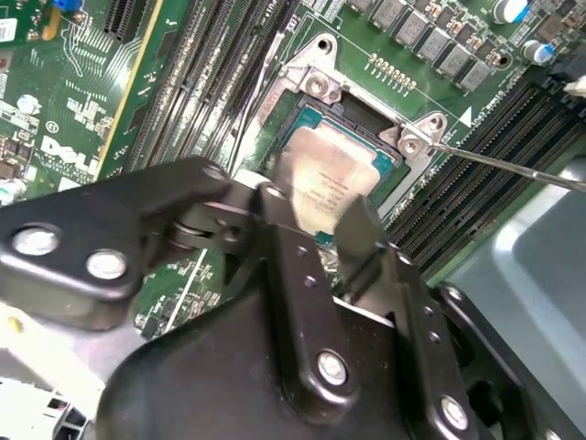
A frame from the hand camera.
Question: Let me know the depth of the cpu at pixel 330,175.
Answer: About 0.156m

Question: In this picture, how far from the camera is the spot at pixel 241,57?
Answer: About 0.138m

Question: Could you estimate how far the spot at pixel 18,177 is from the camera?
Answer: About 0.168m

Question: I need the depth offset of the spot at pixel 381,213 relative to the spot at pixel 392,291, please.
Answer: About 0.068m

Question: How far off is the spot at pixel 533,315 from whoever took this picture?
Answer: About 0.146m

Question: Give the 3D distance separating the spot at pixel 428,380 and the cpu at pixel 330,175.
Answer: About 0.100m

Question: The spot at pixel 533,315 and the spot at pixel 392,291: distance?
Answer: About 0.082m

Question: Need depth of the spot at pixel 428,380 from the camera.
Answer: About 0.070m

